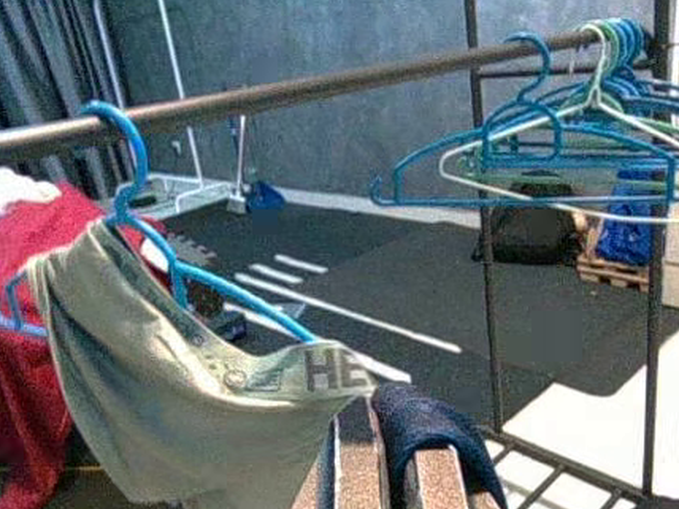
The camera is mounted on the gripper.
Depth to the spot at x=91, y=378, please. Round it. Tell me briefly. -> Maybe 37 centimetres.
I'm checking: the spot at x=70, y=394 further than 59 centimetres from the camera? -> No
For this image, determine the depth of the spot at x=23, y=151. Round it. Answer in a sentence. -> The camera is 34 centimetres from the spot at x=23, y=151.
what is distance of the spot at x=105, y=113 to the camera
Round it. Tell me briefly. -> Estimated at 36 centimetres.
distance from camera to the spot at x=111, y=403? Round it. Answer in a sentence. -> The spot at x=111, y=403 sits about 38 centimetres away.
Could you tell me how far apart the spot at x=570, y=35 and the spot at x=391, y=65 really are? Round it. Tell me briefly. -> Approximately 27 centimetres.
Please identify which of the spot at x=570, y=35 and the spot at x=391, y=65 is nearest the camera. Answer in a sentence. -> It's the spot at x=391, y=65.
